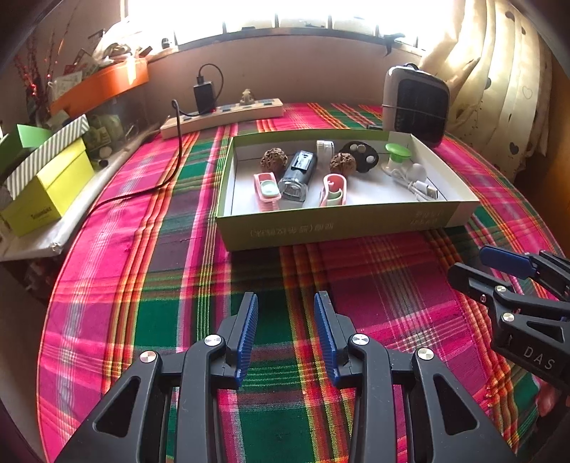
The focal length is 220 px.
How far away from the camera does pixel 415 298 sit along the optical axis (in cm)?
13.2

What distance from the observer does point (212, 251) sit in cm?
16.7

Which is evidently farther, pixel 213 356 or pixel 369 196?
pixel 369 196

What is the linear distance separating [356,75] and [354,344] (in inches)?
25.67

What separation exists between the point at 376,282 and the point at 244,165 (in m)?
0.193

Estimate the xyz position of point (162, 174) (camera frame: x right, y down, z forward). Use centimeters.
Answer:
(-16.5, -9.1, 25.5)

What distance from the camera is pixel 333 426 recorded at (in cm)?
8.5

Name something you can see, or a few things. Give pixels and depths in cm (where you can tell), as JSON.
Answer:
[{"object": "white cable", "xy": [420, 185]}, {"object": "green-sided cardboard tray", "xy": [338, 228], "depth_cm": 15.5}, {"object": "white cap", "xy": [325, 147], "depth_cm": 22.2}, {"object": "black disc", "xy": [362, 152], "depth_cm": 21.9}, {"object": "power strip", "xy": [221, 116], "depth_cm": 36.1}]

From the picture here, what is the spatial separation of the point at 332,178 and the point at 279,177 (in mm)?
55

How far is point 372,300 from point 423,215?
0.278 feet

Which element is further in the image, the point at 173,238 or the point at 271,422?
the point at 173,238

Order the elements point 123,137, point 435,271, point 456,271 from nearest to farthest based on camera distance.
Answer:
point 456,271 → point 435,271 → point 123,137

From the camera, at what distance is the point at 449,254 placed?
0.154 metres

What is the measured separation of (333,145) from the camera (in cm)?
22.3

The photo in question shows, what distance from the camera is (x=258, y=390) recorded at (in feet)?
0.331

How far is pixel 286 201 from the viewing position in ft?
0.650

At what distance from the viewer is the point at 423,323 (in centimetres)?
11.9

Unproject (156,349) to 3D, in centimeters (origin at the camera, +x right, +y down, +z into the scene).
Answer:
(-8.5, 7.1, 11.5)
